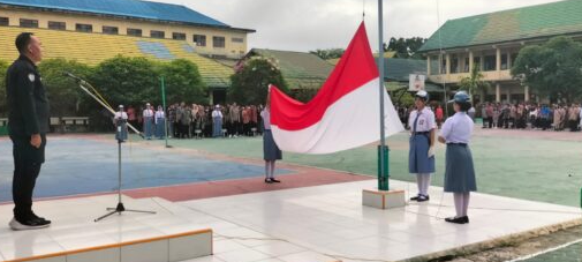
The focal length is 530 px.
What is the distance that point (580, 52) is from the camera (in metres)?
36.8

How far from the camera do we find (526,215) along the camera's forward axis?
7561 mm

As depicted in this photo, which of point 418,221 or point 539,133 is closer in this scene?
point 418,221

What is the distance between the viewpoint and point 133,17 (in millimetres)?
50227

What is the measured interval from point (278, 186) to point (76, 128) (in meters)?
24.9

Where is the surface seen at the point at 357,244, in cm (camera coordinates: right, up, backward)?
(75, -127, -601)

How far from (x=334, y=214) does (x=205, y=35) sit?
162 feet

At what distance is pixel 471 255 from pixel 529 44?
143 feet

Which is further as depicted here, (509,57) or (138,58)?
(509,57)

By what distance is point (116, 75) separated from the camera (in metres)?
30.8

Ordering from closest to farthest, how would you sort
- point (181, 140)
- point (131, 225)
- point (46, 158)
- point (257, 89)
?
point (131, 225) → point (46, 158) → point (181, 140) → point (257, 89)

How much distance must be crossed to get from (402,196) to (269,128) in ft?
10.7

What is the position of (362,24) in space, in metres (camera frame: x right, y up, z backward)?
(1.09, 1.61, -8.08)

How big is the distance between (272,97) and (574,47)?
112 ft

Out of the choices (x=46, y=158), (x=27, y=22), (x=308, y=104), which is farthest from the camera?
(x=27, y=22)

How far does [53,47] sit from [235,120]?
15794 mm

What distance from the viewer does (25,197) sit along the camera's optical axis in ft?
17.4

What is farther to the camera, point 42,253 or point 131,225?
point 131,225

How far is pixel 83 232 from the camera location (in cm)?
519

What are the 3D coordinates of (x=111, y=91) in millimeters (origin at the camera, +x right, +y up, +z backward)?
(-10451, 2276, -30496)

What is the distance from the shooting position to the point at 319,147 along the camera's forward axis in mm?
8179

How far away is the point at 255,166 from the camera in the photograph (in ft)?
44.4

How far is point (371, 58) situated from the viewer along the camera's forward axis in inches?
321
